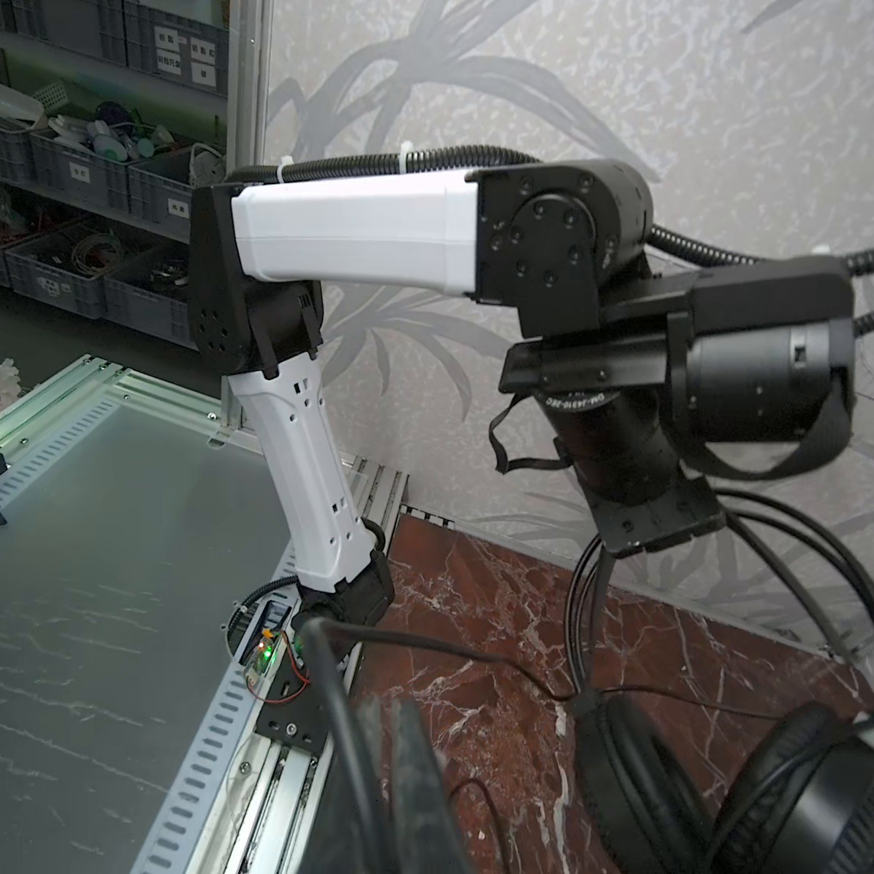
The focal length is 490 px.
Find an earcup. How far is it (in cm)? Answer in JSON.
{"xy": [642, 799], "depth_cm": 26.4}
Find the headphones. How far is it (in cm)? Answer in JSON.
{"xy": [812, 814], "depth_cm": 22.4}
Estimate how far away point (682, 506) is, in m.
0.288
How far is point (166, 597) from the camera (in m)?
0.565
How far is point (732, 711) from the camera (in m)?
0.620
